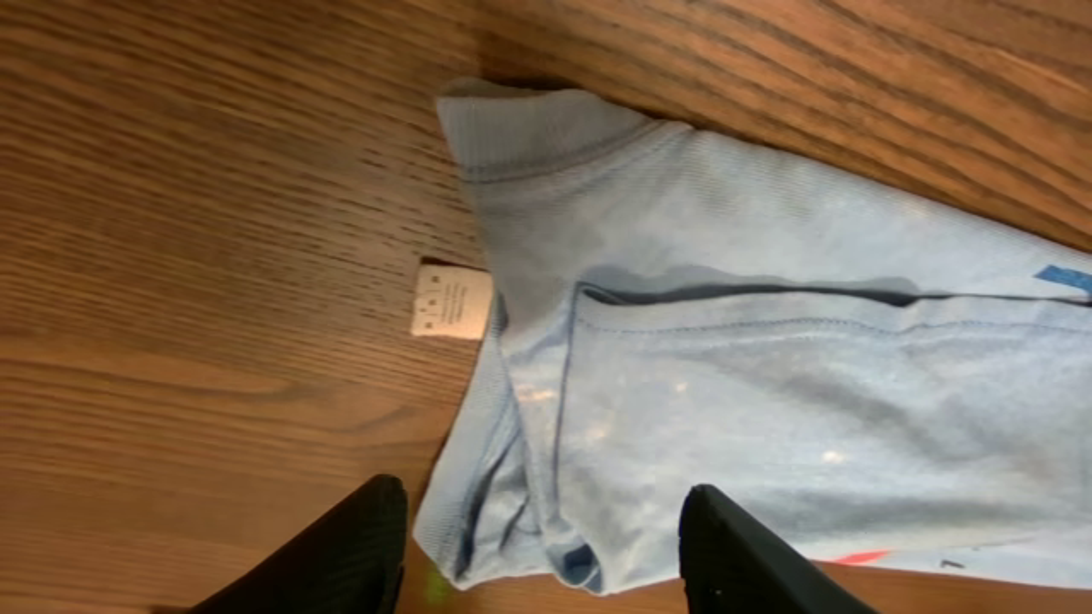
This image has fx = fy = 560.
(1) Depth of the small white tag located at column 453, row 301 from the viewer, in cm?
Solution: 17.0 centimetres
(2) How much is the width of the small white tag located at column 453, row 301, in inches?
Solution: 0.9 inches
